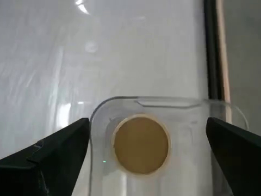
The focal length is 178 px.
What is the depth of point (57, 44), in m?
0.29
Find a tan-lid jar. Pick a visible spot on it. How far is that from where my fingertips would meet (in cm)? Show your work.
Where the fingertips would meet: at (152, 127), depth ≈ 10.9 cm
Tan-lid jar: at (141, 143), depth ≈ 16.7 cm
Ahead = object depth − fingertip depth = 16.7 − 10.9 = 5.8 cm
Right of the fingertips ≈ -0.4 cm
Down from the fingertips ≈ 2.5 cm
Total distance = √(ahead² + right² + down²) = √(5.8² + (-0.4)² + 2.5²) = 6.3 cm
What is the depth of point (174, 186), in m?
0.27
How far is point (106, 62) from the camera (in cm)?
29.7
